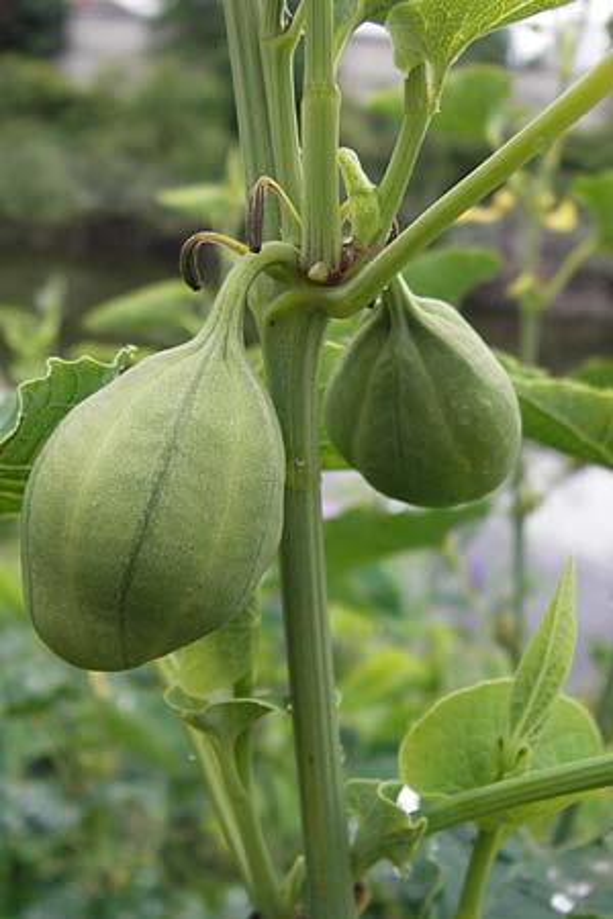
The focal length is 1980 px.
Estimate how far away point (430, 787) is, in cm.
28.1
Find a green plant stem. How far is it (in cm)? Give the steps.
Position in the image: (405, 148)
Edges: (383, 239), (423, 68)
Apparent span = √((423 - 383)² + (239 - 68)²) = 176 px
True span ≈ 2.1 cm
Depth = focal length × true span / apparent span = 1980 × 2.1 / 176 = 23.6 cm
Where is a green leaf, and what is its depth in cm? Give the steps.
Position in the image: (477, 746)
Edges: (401, 752), (599, 736)
Apparent span = √((599 - 401)² + (752 - 736)²) = 199 px
True span ≈ 2.8 cm
Depth = focal length × true span / apparent span = 1980 × 2.8 / 199 = 27.9 cm
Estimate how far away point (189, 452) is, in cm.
22.3
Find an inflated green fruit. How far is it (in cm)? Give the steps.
Position in the image: (154, 505)
Edges: (76, 664), (240, 305)
Apparent span = √((240 - 76)² + (664 - 305)²) = 395 px
True span ≈ 4.5 cm
Depth = focal length × true span / apparent span = 1980 × 4.5 / 395 = 22.6 cm
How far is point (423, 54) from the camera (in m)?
0.238
